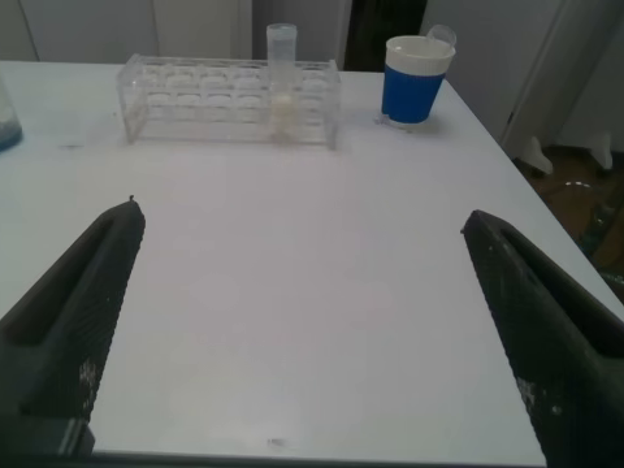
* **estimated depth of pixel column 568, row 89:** 1.747 m.
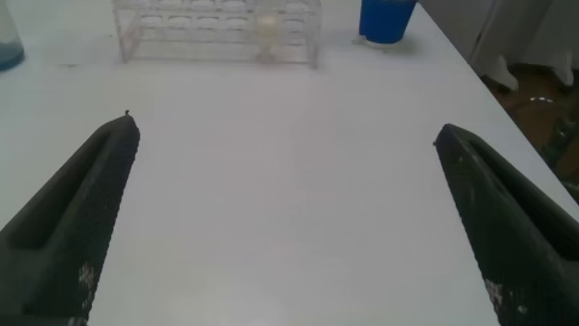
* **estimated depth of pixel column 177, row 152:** 0.351 m.
